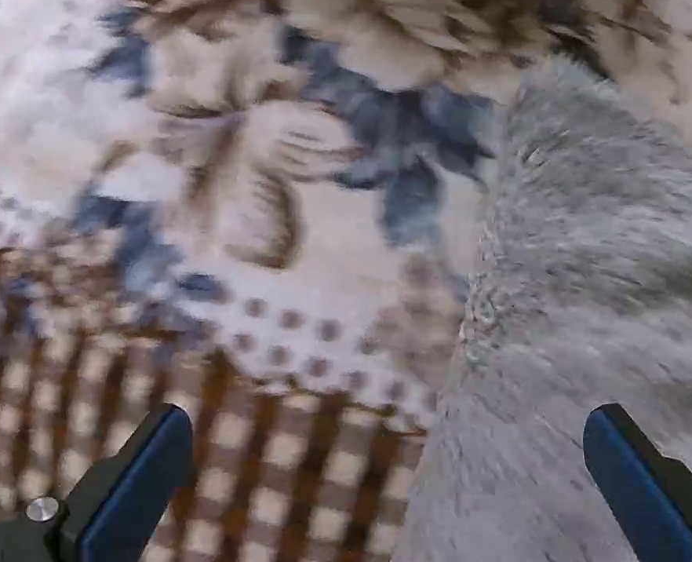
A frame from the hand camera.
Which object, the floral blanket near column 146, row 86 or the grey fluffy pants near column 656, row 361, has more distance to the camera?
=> The floral blanket, I'd say.
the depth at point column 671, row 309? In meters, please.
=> Close to 0.218 meters.
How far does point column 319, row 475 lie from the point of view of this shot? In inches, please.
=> 9.0 inches from the camera.
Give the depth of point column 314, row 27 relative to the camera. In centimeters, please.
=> It's 28.8 centimeters away.
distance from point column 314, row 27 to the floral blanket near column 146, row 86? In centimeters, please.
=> ~11.9 centimeters
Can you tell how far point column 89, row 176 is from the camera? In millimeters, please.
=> About 270 millimeters.
